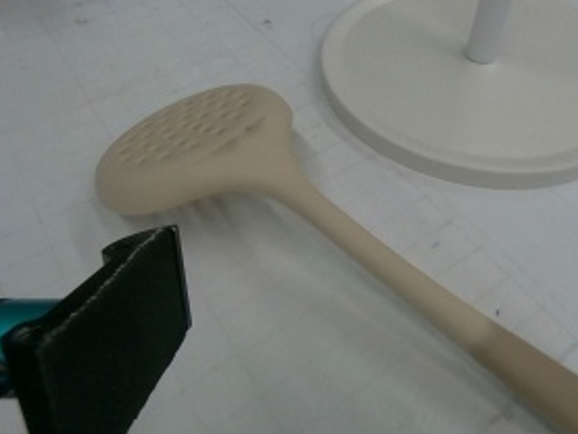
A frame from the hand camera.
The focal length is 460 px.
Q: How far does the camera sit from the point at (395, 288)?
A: The depth is 187 mm.
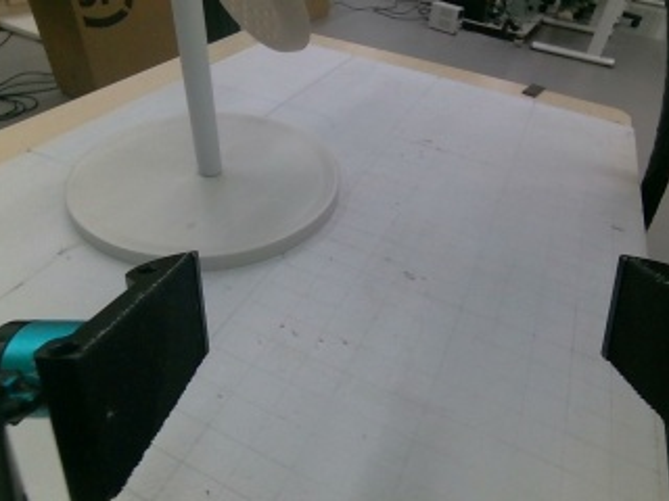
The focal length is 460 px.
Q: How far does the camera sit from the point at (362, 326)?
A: The depth is 279 mm.
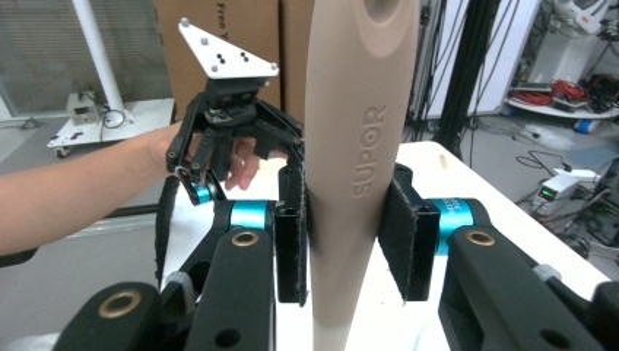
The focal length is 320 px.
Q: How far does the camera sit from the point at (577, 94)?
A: The depth is 2346 mm.
